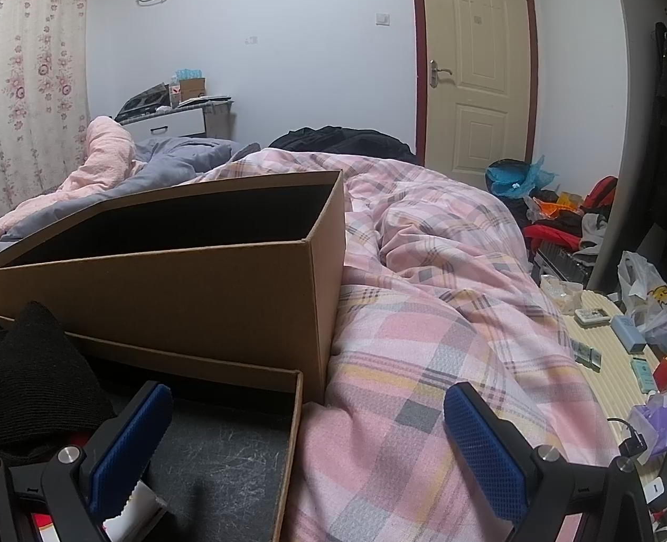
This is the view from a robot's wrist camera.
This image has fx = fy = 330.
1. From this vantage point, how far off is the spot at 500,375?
11.7 cm
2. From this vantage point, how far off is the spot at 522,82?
153.2 cm
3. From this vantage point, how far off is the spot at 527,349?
17.9 cm
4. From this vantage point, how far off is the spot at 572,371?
15.8 cm
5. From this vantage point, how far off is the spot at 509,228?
43.0 cm
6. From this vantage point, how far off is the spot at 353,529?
7.2 cm
